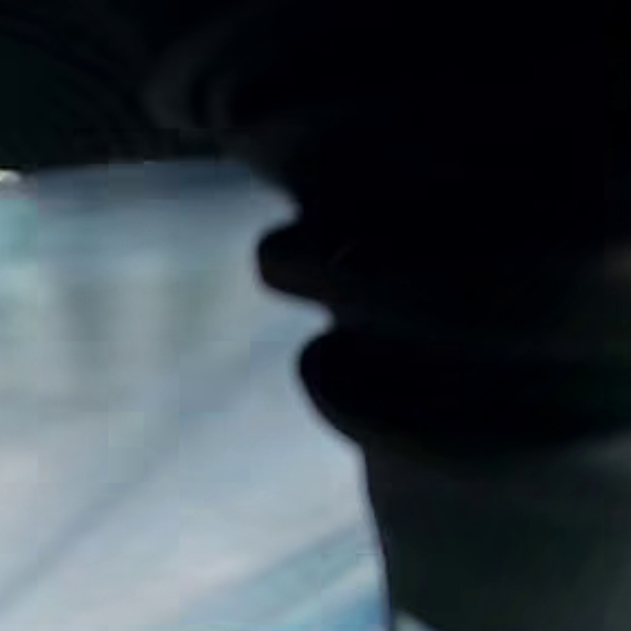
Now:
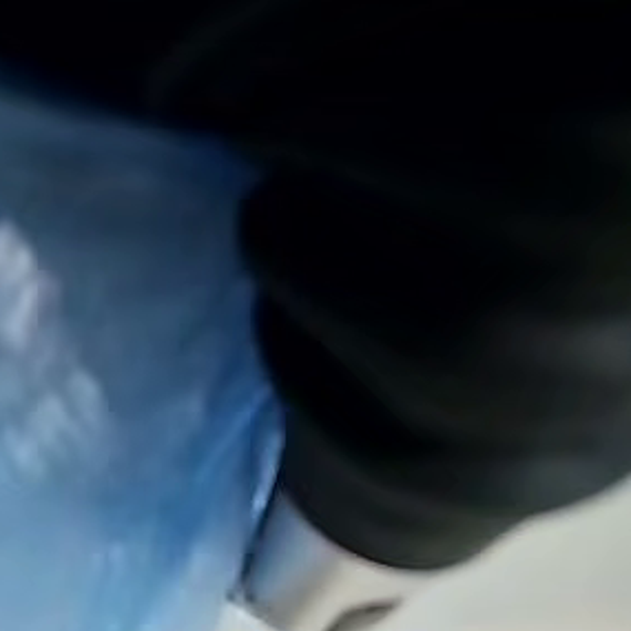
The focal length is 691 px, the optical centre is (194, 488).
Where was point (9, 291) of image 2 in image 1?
moved
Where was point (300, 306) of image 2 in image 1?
on the gripper
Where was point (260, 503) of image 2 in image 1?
moved
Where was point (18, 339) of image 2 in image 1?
moved
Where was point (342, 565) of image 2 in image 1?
on the gripper
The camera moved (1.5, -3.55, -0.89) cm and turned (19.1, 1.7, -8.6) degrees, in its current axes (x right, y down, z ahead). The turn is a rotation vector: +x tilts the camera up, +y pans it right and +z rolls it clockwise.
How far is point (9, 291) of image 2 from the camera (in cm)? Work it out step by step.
In image 1: it moved, so can't triangulate
Depth by eye ≈ 9.4 cm
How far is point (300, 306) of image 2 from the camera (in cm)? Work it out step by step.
In image 1: it moves with the camera, so can't triangulate
Depth by eye ≈ 5.8 cm
